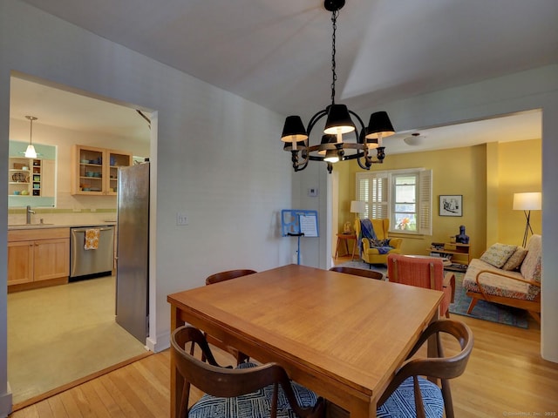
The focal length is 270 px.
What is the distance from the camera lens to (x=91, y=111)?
3639mm

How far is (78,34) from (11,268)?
11.3 ft

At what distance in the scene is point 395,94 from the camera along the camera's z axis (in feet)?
9.53

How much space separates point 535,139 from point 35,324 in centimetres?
786

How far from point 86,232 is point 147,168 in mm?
2702

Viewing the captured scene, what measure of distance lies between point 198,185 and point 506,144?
228 inches

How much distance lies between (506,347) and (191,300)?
2894 millimetres

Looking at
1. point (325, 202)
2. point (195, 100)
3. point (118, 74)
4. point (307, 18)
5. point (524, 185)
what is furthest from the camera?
point (524, 185)

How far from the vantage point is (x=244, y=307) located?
53.1 inches

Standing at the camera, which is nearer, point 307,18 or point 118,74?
point 307,18

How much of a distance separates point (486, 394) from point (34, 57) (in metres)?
3.78

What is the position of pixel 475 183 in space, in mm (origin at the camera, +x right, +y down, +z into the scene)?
(4016, -525, 5520)

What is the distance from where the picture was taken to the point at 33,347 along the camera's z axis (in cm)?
237

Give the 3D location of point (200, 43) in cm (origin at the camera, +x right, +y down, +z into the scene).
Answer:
(-61, -128, 210)

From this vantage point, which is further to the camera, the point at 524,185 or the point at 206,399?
the point at 524,185

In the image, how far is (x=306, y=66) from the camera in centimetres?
239

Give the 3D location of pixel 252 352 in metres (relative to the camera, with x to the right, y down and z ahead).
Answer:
(-0.11, 0.59, 1.11)

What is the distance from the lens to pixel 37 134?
13.9ft

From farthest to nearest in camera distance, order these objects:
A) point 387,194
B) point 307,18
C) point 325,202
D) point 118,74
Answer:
1. point 387,194
2. point 325,202
3. point 118,74
4. point 307,18

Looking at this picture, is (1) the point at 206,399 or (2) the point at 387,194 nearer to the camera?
(1) the point at 206,399

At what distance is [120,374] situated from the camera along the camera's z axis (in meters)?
2.04

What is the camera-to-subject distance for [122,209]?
112 inches

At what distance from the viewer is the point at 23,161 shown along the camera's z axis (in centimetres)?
432
